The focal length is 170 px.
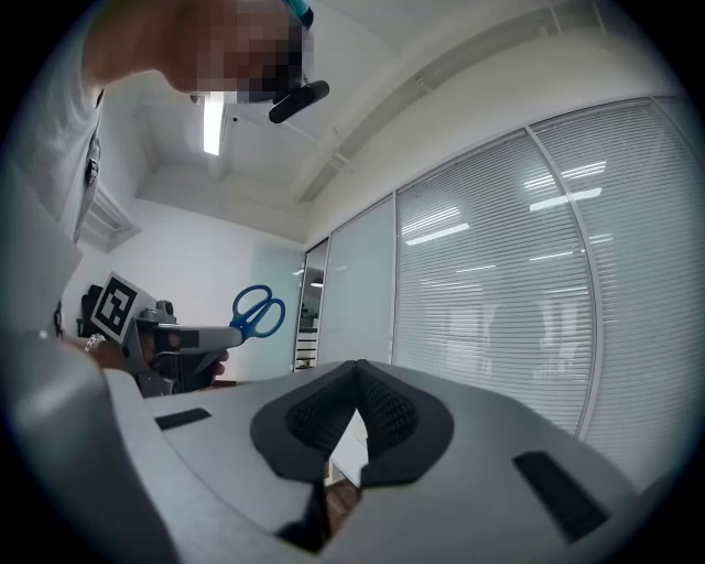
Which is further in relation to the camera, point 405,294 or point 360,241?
point 360,241

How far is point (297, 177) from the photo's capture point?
2.408 metres

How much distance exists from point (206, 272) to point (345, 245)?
194.7cm

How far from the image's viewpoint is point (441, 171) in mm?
994

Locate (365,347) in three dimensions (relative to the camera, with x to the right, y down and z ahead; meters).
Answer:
(0.090, 0.529, 1.254)

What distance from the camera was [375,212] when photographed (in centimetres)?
147.8

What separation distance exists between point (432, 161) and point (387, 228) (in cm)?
64.5

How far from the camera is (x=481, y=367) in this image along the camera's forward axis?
2.096 feet

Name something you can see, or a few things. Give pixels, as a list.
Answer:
- scissors [256, 312]

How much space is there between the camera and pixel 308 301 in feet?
8.490

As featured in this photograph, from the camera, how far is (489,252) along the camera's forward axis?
0.710m

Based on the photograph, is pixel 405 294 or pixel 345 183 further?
pixel 345 183

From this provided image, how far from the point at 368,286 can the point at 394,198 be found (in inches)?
30.24

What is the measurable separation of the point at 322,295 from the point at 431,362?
1.400 m

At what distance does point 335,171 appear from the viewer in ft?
7.507

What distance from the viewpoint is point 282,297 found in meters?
2.418

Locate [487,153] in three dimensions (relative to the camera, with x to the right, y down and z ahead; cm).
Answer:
(83.8, -79.7, 72.0)

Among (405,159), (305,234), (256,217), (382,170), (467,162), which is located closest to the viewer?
(467,162)
